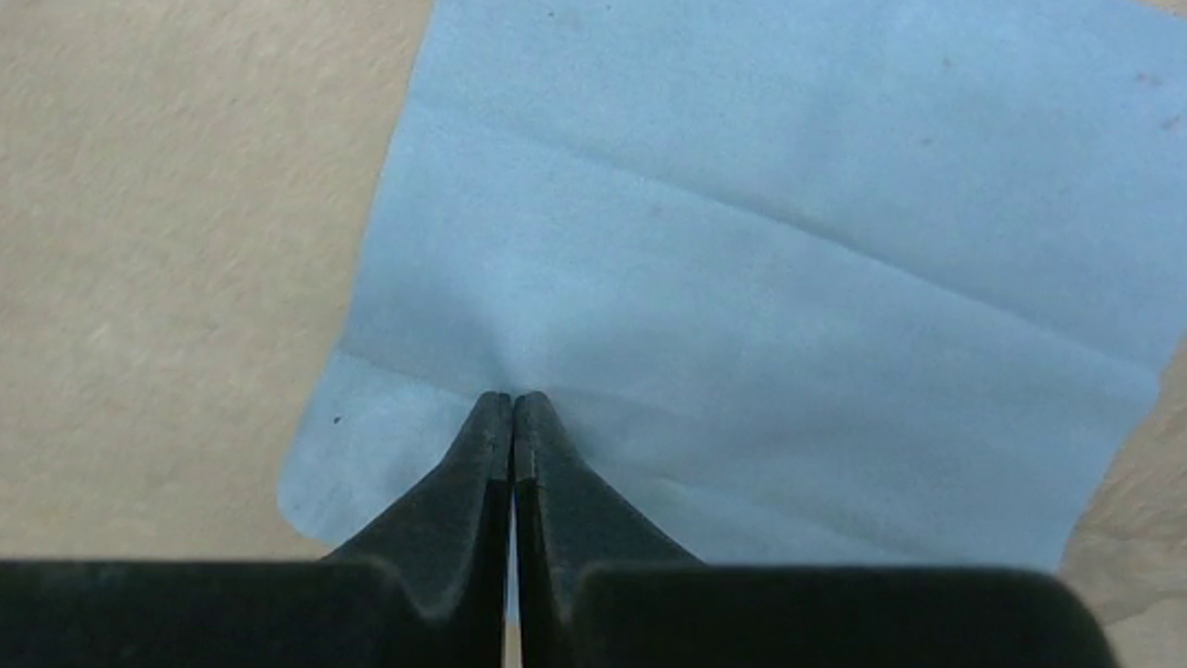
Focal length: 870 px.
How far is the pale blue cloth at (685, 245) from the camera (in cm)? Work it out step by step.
Physical span ≈ 13.6 cm
Endpoints: (393, 151), (1154, 397)
Apparent span = √((1154 - 393)² + (397 - 151)²) = 800 px
Depth = focal length × physical span / apparent span = 870 × 13.6 / 800 = 14.8 cm
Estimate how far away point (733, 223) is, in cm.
14.5
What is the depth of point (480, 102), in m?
0.142
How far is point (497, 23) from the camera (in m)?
0.139
